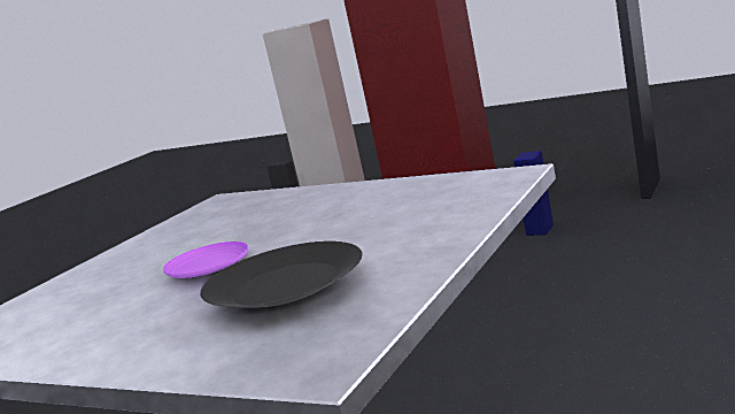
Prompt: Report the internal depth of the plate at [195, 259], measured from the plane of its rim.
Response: 12 mm

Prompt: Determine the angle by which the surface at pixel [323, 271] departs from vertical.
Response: 90 degrees

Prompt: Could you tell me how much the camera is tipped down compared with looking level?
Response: 15 degrees

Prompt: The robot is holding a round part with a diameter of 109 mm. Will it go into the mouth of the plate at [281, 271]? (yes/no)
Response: yes

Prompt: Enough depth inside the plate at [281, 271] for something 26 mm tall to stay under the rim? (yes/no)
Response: no

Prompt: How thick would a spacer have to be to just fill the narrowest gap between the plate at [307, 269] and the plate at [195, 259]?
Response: 39 mm

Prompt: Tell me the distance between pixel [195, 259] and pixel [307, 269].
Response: 258 mm

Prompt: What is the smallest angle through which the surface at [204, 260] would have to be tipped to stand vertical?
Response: 88 degrees

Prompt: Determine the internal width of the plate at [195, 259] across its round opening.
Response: 130 mm

